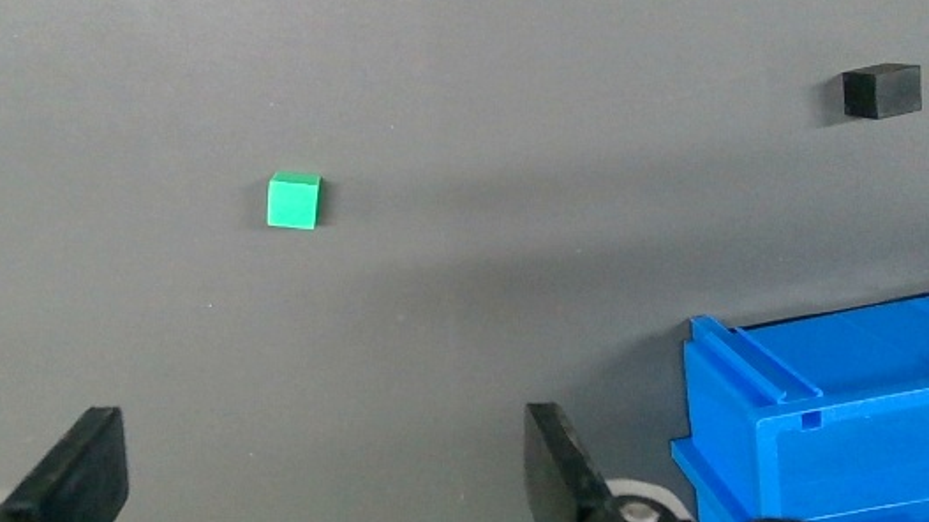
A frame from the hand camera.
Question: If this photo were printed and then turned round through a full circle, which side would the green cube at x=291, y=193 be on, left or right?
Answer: Left.

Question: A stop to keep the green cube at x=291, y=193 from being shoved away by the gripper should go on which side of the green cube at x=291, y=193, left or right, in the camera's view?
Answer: Left.

